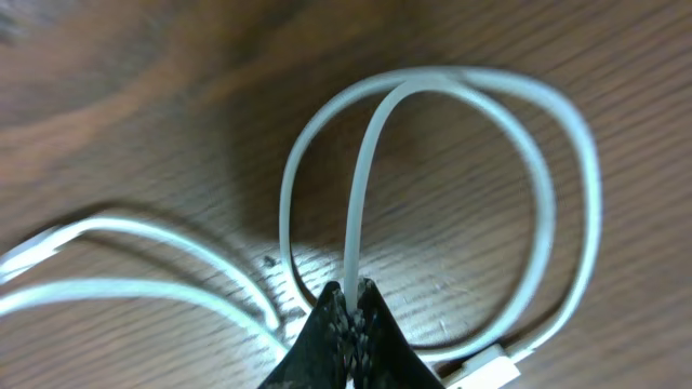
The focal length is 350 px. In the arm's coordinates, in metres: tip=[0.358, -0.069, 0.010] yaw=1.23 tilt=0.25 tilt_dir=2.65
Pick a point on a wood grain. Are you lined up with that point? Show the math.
Wood grain: at (164, 92)
Going straight down, the gripper lands at: (340, 287)
Gap right in the image ≈ -0.050 m
Gap up in the image ≈ 0.061 m
Image right, in the arm's axes = (cos(yaw), sin(yaw)) = (cos(1.23), sin(1.23)) = (0.334, 0.942)
Image up, in the arm's axes = (-sin(yaw), cos(yaw)) = (-0.942, 0.334)
Move = gap right * image right + gap up * image up = -0.050 * (0.334, 0.942) + 0.061 * (-0.942, 0.334) = (-0.074, -0.027) m
Target = tip + move = (0.358, -0.069) + (-0.074, -0.027) = (0.284, -0.096) m
Length of the move = sqrt((-0.074)^2 + (-0.027)^2) = 0.079 m
Lined up (within 0.02 m)? 0.079 >= 0.02, so no
